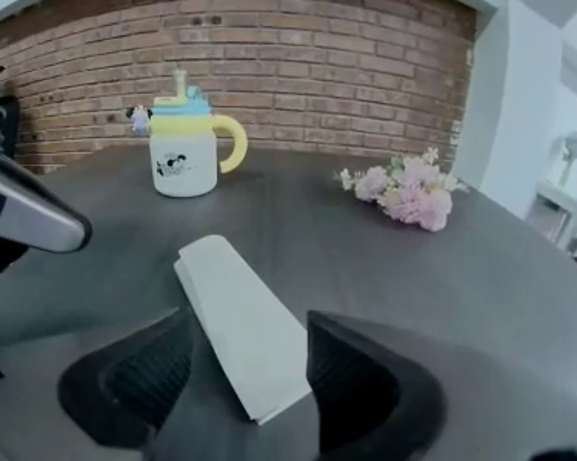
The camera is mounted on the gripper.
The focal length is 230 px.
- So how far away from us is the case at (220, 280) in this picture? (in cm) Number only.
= 18.8
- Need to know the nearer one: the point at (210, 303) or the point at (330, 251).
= point at (210, 303)
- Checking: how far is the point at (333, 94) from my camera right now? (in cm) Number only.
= 78.3
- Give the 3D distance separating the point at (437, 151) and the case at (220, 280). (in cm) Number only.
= 110.7
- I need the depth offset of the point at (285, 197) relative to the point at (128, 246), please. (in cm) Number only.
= 17.1
